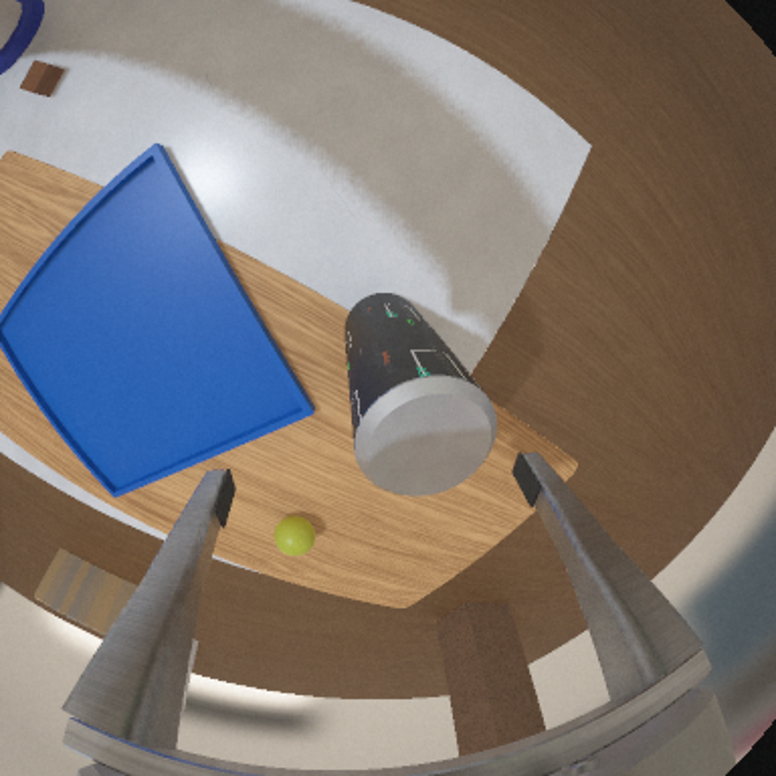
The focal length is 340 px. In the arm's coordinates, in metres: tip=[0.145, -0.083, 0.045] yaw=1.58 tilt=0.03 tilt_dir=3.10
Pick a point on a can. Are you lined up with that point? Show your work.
Can: pixel (411, 401)
Where the gripper would land: (371, 427)
Error right in the picture ~ 0.012 m
Error up in the picture ~ 0.010 m
Picture right, in the arm's axes = (cos(yaw), sin(yaw)) = (cos(1.58), sin(1.58)) = (-0.009, 1.000)
Picture up, in the arm's axes = (-sin(yaw), cos(yaw)) = (-1.000, -0.009)
Move = error right * picture right + error up * picture up = 0.012 * (-0.009, 1.000) + 0.010 * (-1.000, -0.009) = (-0.010, 0.012) m
Goal = tip + move = (0.145, -0.083) + (-0.010, 0.012) = (0.135, -0.071) m
Length of the move = sqrt((-0.010)**2 + 0.012**2) = 0.016 m
Lined up (within 0.02 m)? 0.016 < 0.02, so yes
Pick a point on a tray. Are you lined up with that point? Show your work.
Tray: pixel (146, 336)
Where the gripper would land: (371, 427)
Error right in the picture ~ -0.154 m
Error up in the picture ~ -0.002 m
Picture right, in the arm's axes = (cos(yaw), sin(yaw)) = (cos(1.58), sin(1.58)) = (-0.009, 1.000)
Picture up, in the arm's axes = (-sin(yaw), cos(yaw)) = (-1.000, -0.009)
Move = error right * picture right + error up * picture up = -0.154 * (-0.009, 1.000) + (-0.002) * (-1.000, -0.009) = (0.003, -0.154) m
Goal = tip + move = (0.145, -0.083) + (0.003, -0.154) = (0.148, -0.237) m
Length of the move = sqrt(0.003**2 + (-0.154)**2) = 0.154 m
Lined up (within 0.02 m)? 0.154 >= 0.02, so no
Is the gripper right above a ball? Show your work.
Ball: pixel (294, 536)
Where the gripper would land: (371, 427)
Error right in the picture ~ -0.059 m
Error up in the picture ~ -0.187 m
Picture right, in the arm's axes = (cos(yaw), sin(yaw)) = (cos(1.58), sin(1.58)) = (-0.009, 1.000)
Picture up, in the arm's axes = (-sin(yaw), cos(yaw)) = (-1.000, -0.009)
Move = error right * picture right + error up * picture up = -0.059 * (-0.009, 1.000) + (-0.187) * (-1.000, -0.009) = (0.188, -0.057) m
Goal = tip + move = (0.145, -0.083) + (0.188, -0.057) = (0.333, -0.140) m
Length of the move = sqrt(0.188**2 + (-0.057)**2) = 0.196 m
Lined up (within 0.02 m)? 0.196 >= 0.02, so no
